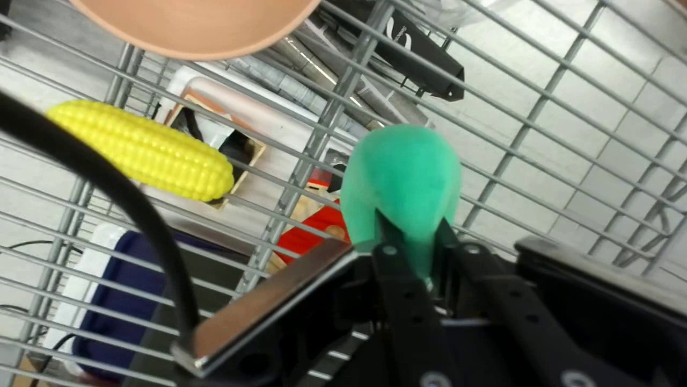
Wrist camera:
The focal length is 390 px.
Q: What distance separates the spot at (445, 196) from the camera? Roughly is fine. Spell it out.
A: One hundred sixty-five millimetres.
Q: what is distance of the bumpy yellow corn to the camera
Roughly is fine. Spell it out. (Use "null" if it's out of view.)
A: Two hundred four millimetres.
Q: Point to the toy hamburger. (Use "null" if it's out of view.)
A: null
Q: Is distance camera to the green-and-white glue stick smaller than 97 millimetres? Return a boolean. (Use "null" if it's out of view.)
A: null
